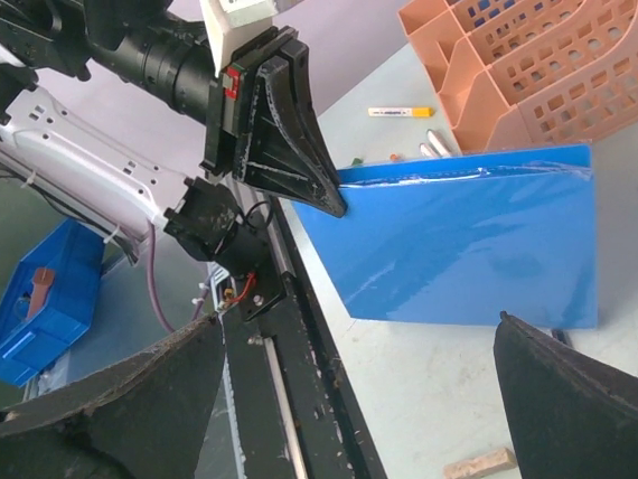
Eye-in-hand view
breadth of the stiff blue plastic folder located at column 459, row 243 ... 8.6 in.
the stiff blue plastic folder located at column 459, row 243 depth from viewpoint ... 14.2 in.
